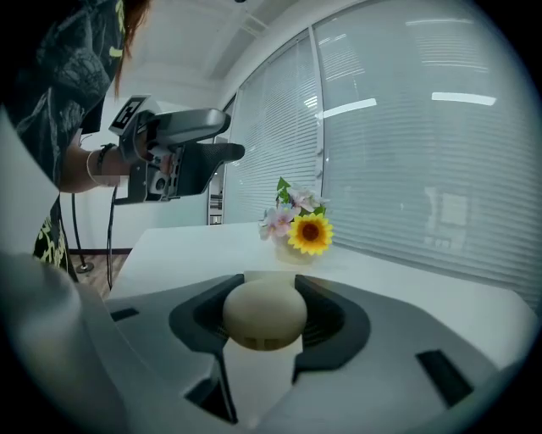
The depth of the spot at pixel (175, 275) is 20.9 centimeters.
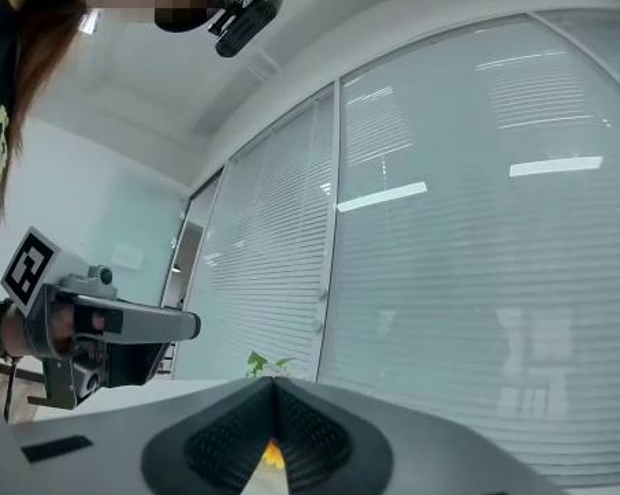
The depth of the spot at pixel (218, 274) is 109.2 centimeters.
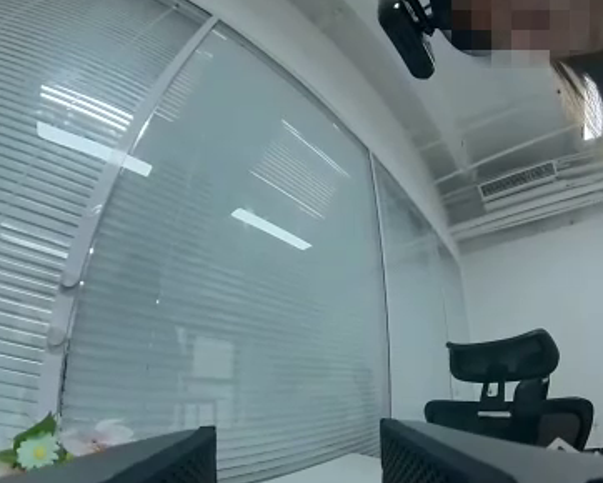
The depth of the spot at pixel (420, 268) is 164.2 centimeters.
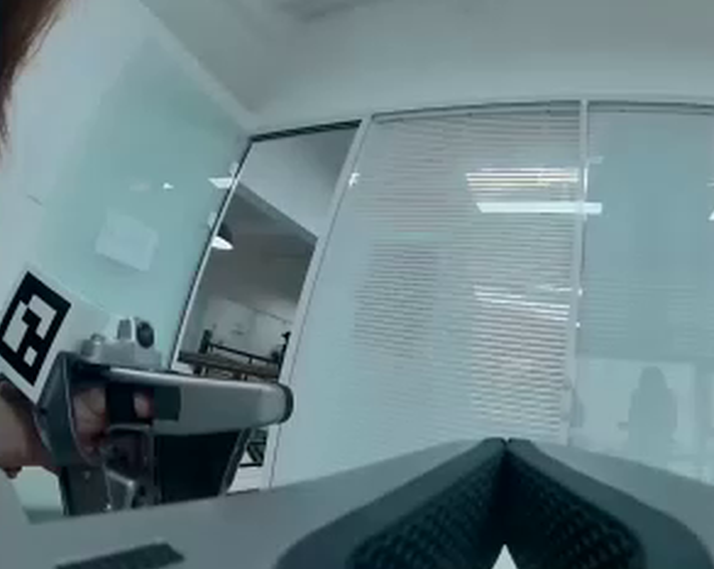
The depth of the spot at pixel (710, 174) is 91.6 centimeters.
